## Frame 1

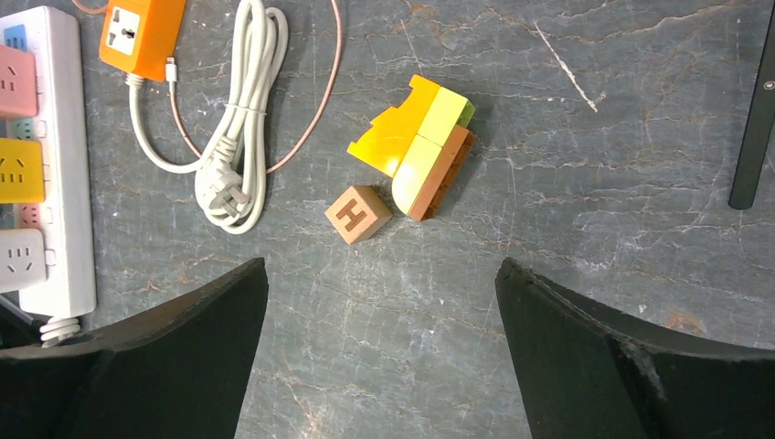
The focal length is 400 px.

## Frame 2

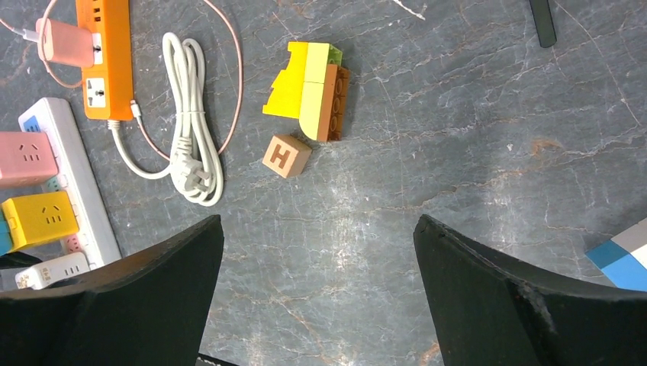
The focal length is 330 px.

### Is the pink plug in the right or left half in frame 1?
left

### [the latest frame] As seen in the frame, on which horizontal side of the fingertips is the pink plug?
left

